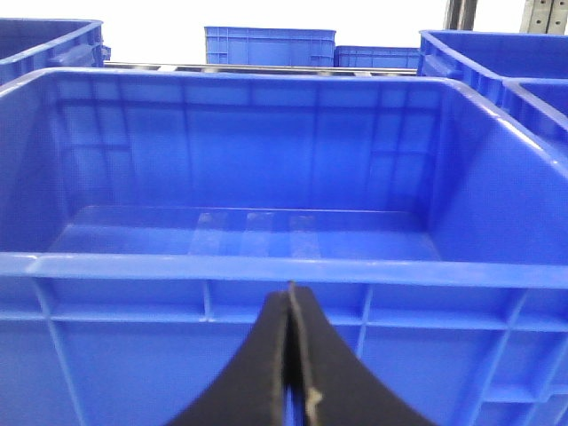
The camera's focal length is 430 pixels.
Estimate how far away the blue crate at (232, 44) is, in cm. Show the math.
Real span ≈ 35.8 cm
Edges: (206, 45), (333, 48)
Apparent span = sqrt((333 - 206)^2 + (48 - 45)^2) = 127 px
Depth = focal length * real span / apparent span = 430 * 35.8 / 127 = 121.2 cm
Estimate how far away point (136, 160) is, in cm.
47.1
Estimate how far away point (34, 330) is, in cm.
20.0
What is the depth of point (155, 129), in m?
0.453
